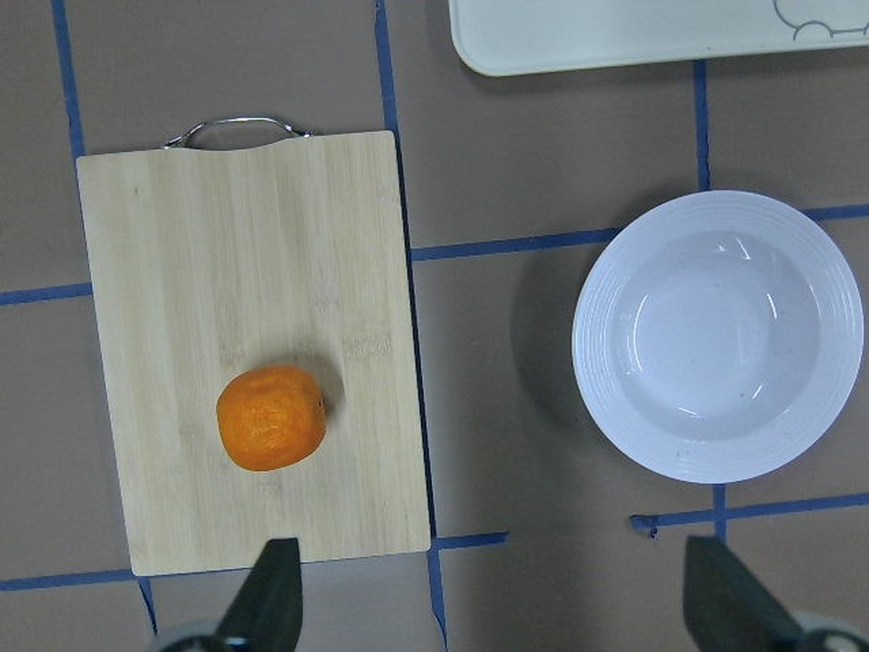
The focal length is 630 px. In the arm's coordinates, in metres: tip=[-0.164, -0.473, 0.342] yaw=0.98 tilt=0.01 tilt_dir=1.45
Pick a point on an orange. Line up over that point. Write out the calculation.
Orange: at (272, 417)
Where the gripper would land: (448, 356)
Offset right in the image ≈ -0.123 m
Offset up in the image ≈ -0.030 m
Image right, in the arm's axes = (cos(yaw), sin(yaw)) = (cos(0.98), sin(0.98)) = (0.557, 0.830)
Image up, in the arm's axes = (-sin(yaw), cos(yaw)) = (-0.830, 0.557)
Move = offset right × image right + offset up × image up = -0.123 × (0.557, 0.830) + (-0.030) × (-0.830, 0.557) = (-0.044, -0.119) m
Goal = tip + move = (-0.164, -0.473) + (-0.044, -0.119) = (-0.208, -0.592) m
Length of the move = √((-0.044)² + (-0.119)²) = 0.127 m
Lined up to begin with (within 0.02 m)? 0.127 ≥ 0.02, so no
